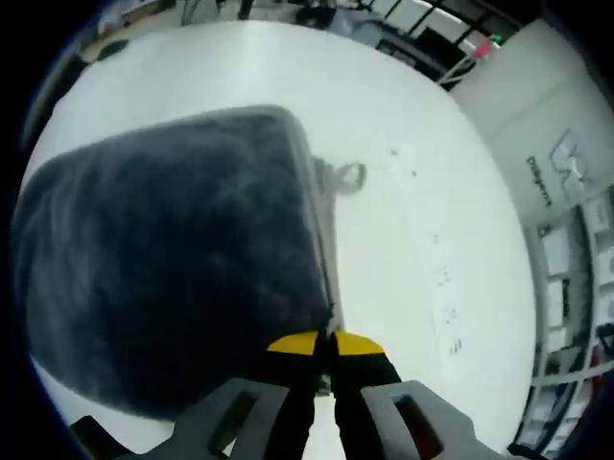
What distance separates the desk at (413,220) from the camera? about 185 mm
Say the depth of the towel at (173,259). about 98 mm
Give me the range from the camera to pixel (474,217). about 251 mm
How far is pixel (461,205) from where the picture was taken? about 241 mm
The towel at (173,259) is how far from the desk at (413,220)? about 201 mm
